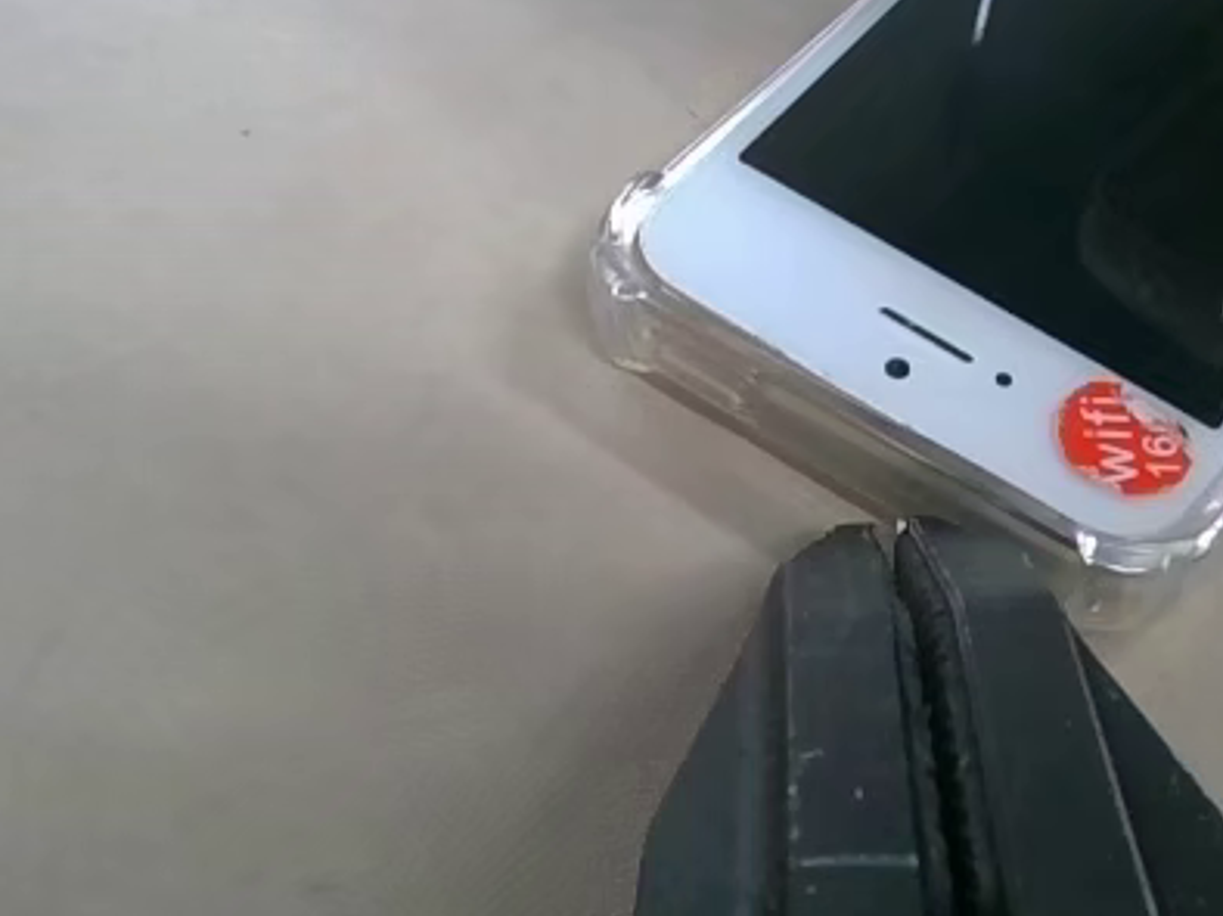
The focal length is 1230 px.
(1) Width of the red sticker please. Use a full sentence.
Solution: To grasp the red sticker, the gripper must open about 0.5 inches.
